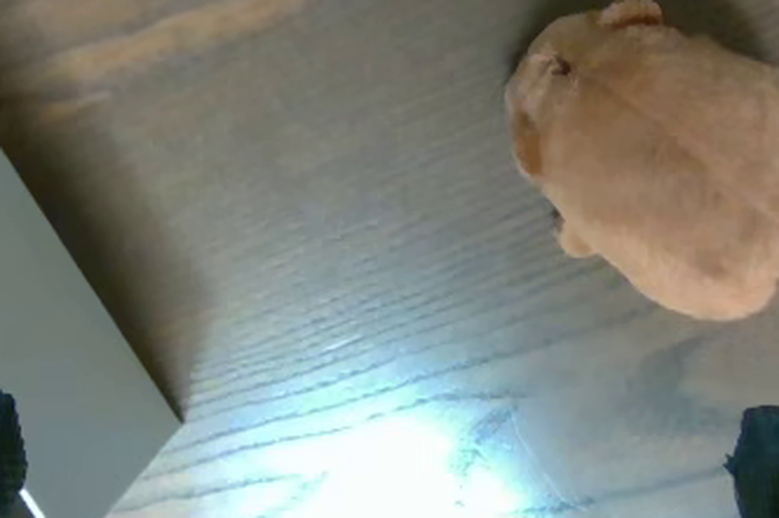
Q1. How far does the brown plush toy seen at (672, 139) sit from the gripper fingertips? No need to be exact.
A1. My estimate: 0.16 meters.

